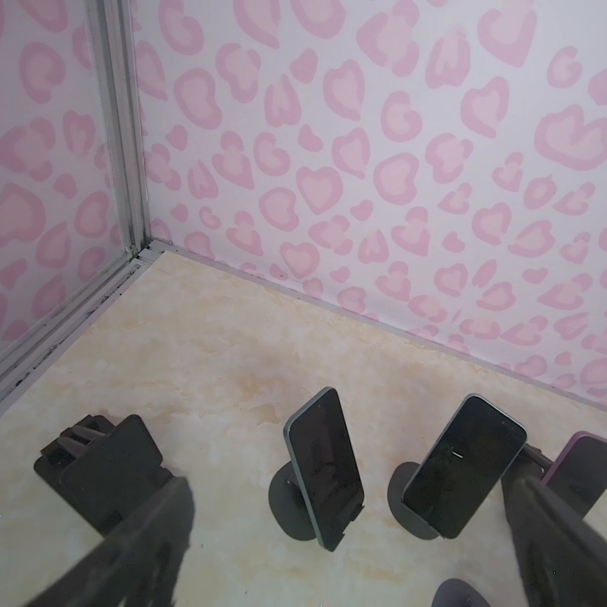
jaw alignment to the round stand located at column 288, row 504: Left 6.9 cm, down 28.1 cm
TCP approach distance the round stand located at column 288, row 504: 19.2 cm
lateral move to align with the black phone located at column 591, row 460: Right 28.9 cm
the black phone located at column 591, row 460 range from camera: 40.0 cm
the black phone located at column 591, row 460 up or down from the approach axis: Down
